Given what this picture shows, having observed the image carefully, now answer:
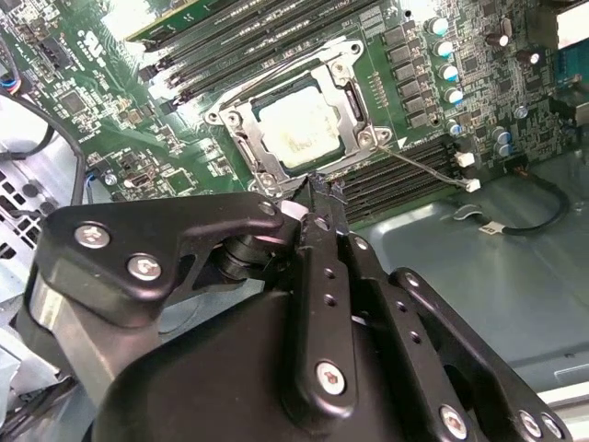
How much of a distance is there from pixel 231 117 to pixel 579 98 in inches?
7.82

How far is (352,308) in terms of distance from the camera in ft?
0.34

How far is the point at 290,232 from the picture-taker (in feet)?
0.39

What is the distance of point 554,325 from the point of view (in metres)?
0.16

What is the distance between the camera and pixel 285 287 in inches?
3.78

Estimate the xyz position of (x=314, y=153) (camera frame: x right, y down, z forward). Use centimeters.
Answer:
(1.4, -4.2, 23.2)

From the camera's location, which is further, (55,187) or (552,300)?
(55,187)

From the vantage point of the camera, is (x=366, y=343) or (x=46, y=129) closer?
(x=366, y=343)

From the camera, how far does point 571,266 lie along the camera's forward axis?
18.0 centimetres

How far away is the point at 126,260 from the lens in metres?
0.07

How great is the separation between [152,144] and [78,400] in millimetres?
191

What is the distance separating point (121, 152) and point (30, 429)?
20.0 centimetres

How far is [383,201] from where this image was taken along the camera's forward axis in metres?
0.26

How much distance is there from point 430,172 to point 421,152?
17mm

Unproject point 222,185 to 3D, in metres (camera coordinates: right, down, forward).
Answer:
(-0.049, -0.023, 0.254)

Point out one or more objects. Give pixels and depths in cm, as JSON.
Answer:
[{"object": "cover", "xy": [241, 133], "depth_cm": 22.9}]

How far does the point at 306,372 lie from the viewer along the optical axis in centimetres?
6.1

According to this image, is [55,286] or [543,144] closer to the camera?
[55,286]
